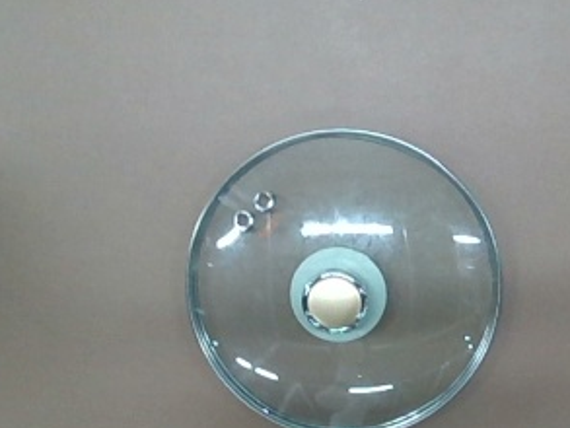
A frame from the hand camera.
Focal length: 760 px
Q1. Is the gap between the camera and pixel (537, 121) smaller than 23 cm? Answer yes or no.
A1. No.

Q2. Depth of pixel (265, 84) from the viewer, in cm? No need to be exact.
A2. 57

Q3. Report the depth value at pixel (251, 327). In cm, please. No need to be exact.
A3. 59

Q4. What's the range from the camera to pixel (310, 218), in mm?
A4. 576

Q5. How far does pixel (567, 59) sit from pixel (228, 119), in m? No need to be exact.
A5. 0.25

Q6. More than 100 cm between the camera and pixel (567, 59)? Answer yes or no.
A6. No.

